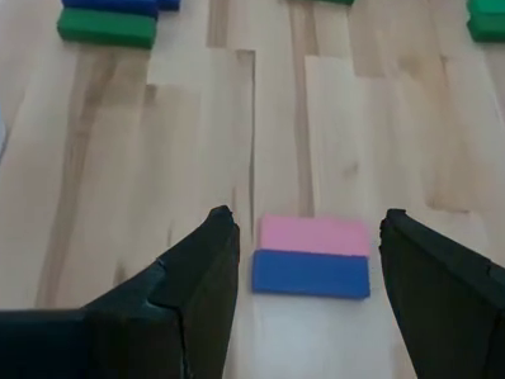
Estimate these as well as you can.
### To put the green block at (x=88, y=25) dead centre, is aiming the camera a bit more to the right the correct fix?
no

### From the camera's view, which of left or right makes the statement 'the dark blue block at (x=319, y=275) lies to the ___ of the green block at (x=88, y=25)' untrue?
left

